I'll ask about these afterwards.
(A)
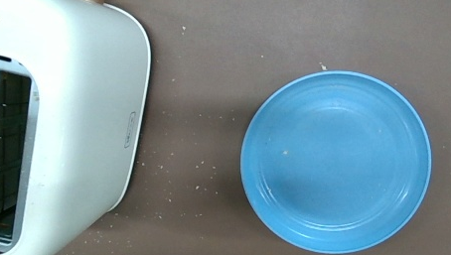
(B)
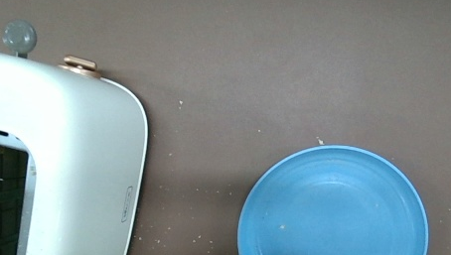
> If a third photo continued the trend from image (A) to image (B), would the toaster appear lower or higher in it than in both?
lower
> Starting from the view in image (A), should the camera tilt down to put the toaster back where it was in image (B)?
no
